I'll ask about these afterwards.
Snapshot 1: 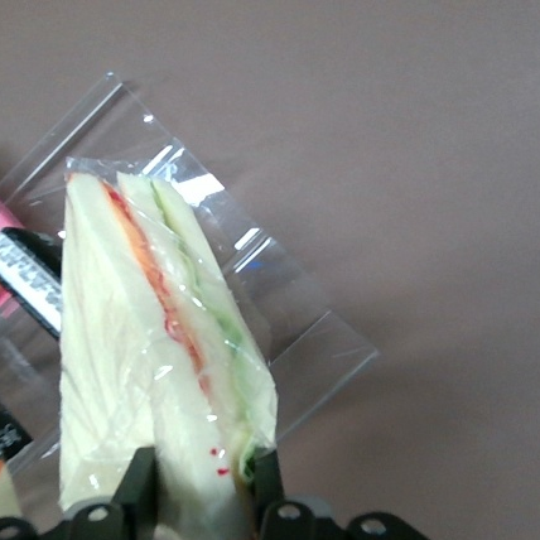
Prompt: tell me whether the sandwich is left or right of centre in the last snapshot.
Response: left

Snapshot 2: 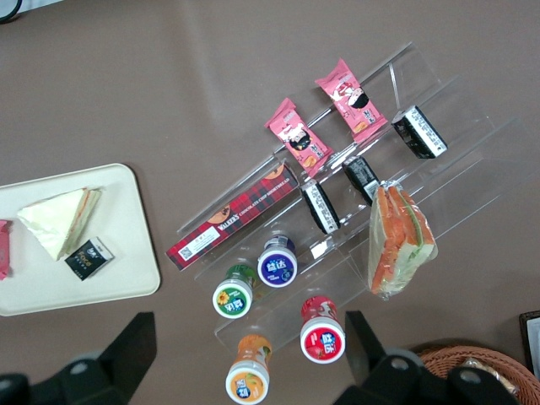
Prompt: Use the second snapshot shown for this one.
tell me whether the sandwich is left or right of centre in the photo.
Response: left

